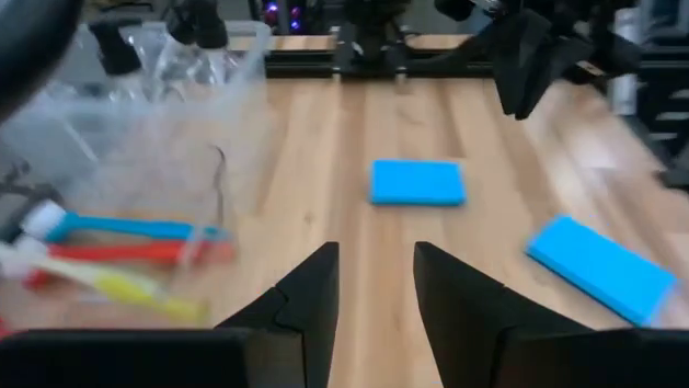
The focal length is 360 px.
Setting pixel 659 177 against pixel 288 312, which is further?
pixel 659 177

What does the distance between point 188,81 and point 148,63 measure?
40mm

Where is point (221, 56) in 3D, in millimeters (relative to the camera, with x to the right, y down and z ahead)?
(-119, -133, 344)

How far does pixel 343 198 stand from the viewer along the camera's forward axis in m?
0.395

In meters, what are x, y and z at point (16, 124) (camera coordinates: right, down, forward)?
(-0.287, -0.061, 0.310)

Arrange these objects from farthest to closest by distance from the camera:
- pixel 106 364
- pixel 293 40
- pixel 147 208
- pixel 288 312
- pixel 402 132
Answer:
pixel 293 40, pixel 402 132, pixel 147 208, pixel 288 312, pixel 106 364

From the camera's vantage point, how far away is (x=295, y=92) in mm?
567

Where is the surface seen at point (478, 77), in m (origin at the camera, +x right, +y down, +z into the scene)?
(0.219, -0.191, 0.578)

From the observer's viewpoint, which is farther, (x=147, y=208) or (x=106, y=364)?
(x=147, y=208)

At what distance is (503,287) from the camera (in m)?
0.074

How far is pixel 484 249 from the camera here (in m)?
0.339

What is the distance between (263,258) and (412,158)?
0.716ft

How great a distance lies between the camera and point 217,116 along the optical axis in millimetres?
294

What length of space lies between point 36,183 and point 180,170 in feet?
0.606

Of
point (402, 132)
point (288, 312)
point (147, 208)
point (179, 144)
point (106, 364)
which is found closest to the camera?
point (106, 364)

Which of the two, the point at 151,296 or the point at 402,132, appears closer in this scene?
the point at 151,296

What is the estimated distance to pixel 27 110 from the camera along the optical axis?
0.969 feet

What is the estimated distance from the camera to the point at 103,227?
34.3 centimetres

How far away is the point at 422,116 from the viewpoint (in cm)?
50.5

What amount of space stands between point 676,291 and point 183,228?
453mm

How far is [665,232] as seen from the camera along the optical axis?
34.4cm

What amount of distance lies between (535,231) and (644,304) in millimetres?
102

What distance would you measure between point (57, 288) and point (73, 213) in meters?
0.074
